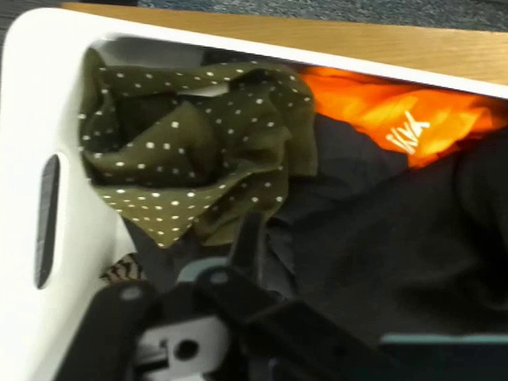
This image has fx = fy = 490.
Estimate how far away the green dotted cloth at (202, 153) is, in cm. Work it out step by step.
Physical size ≈ 16.3 cm
Edge pixels: (81, 145), (316, 161)
Size in the image = √((316 - 81)² + (161 - 145)²) = 236 px
Distance = focal length · physical size / size in the image = 490 · 16.3 / 236 = 33.8 cm
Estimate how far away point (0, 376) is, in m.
0.346
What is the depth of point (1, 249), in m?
0.315
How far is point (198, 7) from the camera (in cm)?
111.1
